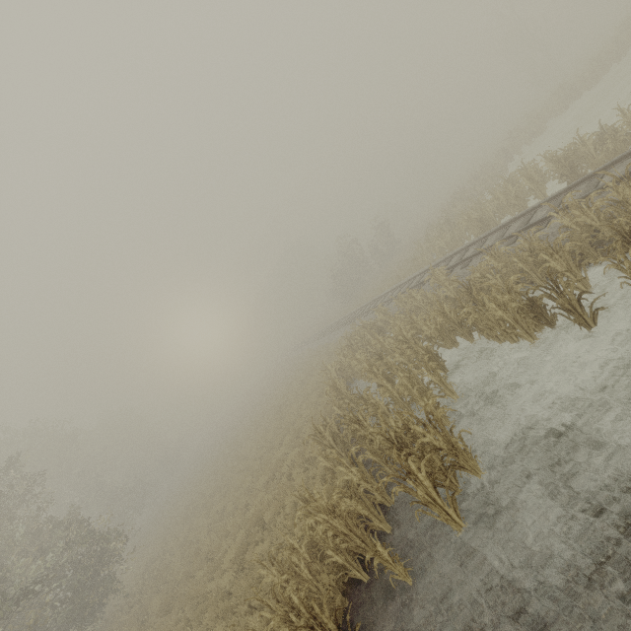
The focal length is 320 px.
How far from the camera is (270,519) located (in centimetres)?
1166

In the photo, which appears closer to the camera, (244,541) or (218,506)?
(244,541)

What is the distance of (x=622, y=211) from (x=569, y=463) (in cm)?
602

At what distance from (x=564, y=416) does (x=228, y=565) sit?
1166cm

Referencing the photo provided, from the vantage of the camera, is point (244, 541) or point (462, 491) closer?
point (462, 491)

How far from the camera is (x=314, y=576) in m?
7.13

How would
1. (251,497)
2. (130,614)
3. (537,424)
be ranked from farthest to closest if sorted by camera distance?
(130,614) → (251,497) → (537,424)

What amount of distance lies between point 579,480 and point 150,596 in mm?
20457

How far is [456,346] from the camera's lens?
10852 mm

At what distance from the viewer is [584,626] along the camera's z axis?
3.70m

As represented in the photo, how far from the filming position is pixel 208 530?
16.8 m

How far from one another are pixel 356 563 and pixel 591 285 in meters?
8.66

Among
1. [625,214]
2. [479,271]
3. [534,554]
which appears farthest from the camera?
[479,271]

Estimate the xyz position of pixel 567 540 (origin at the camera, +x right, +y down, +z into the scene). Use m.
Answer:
(3.55, 3.17, 4.45)

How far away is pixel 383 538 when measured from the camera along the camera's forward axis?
23.2 feet

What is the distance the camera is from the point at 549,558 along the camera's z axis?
175 inches

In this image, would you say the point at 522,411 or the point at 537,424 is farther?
the point at 522,411

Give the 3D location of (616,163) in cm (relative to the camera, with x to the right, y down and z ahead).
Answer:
(935, -473, 980)

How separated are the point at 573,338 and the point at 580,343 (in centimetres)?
29

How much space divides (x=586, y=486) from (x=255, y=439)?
22953mm
